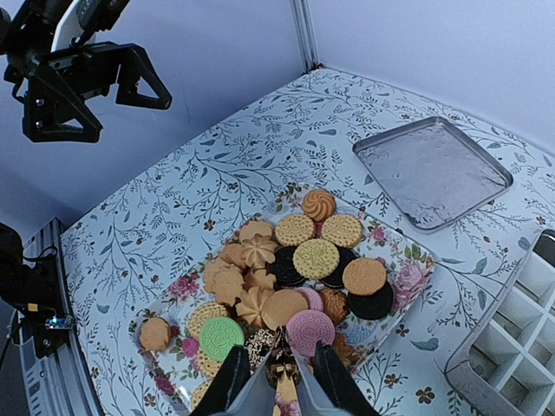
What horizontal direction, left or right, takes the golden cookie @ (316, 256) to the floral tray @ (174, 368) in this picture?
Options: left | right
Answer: left
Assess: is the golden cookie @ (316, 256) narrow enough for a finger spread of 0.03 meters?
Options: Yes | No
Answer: No
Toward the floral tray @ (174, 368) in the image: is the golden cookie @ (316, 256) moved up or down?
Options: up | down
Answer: down
